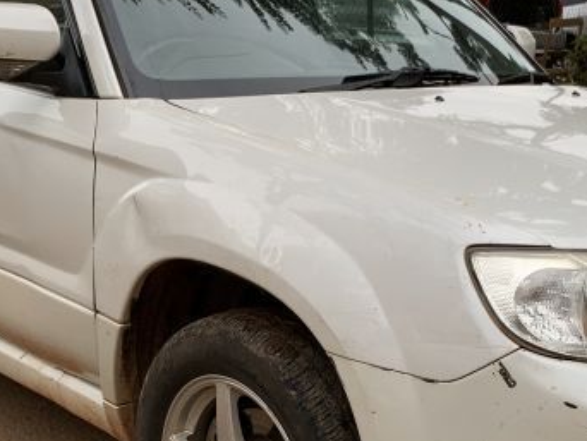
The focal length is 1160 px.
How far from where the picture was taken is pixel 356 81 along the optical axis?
122 inches

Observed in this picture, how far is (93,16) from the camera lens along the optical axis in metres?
3.05

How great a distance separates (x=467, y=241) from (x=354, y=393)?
1.21 ft

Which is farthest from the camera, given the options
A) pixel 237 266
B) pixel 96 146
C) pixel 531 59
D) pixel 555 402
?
pixel 531 59

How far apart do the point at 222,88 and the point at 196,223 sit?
52 centimetres

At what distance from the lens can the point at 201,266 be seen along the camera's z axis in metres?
2.67

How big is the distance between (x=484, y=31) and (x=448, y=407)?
6.72 feet

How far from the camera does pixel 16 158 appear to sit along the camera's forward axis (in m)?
3.13

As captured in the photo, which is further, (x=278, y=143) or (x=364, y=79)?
(x=364, y=79)

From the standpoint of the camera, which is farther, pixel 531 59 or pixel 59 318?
pixel 531 59

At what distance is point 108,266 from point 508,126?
1.01 metres

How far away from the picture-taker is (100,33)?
3.00 m

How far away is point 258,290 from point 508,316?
0.81 meters

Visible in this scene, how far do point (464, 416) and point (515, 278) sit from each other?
0.26 m

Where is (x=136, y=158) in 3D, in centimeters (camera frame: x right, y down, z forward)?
(-36, -14, 273)

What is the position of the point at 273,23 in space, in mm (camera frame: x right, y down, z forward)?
(-51, -537, 3229)

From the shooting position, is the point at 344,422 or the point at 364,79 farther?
the point at 364,79

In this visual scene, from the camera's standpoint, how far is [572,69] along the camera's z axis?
1130 cm

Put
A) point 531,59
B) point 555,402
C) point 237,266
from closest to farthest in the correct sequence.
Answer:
point 555,402 → point 237,266 → point 531,59

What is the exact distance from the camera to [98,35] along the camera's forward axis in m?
3.00

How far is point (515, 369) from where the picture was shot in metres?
1.95

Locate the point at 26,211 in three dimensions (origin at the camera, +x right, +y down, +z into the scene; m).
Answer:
(-0.70, -0.02, 3.10)

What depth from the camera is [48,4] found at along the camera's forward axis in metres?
3.21
